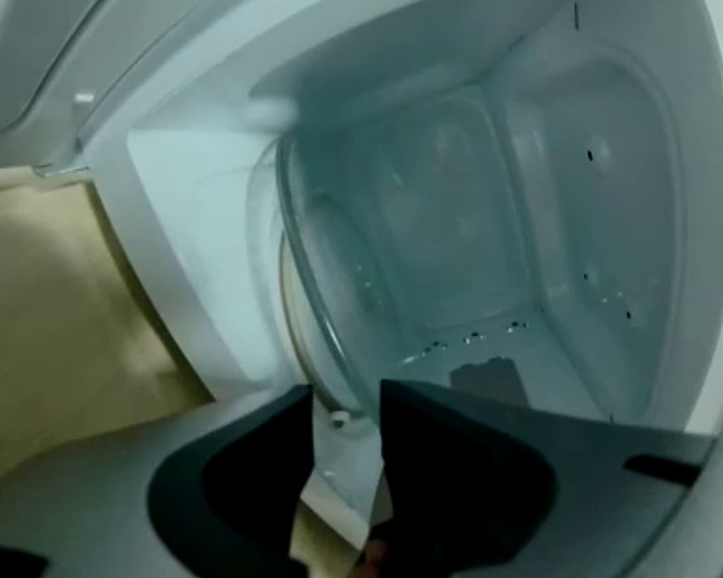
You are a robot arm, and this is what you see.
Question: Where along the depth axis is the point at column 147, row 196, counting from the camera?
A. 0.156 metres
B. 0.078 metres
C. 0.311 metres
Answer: B

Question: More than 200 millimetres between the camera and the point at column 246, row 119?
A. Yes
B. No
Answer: B

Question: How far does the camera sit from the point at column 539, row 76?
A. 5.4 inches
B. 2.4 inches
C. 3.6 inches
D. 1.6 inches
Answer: A

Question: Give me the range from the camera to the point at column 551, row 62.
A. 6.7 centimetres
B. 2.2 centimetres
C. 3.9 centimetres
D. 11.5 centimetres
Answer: D

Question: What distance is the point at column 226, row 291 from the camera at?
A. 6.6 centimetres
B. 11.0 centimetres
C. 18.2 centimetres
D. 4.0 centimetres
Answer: B

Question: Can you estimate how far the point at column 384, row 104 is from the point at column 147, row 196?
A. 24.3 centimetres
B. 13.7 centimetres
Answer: A

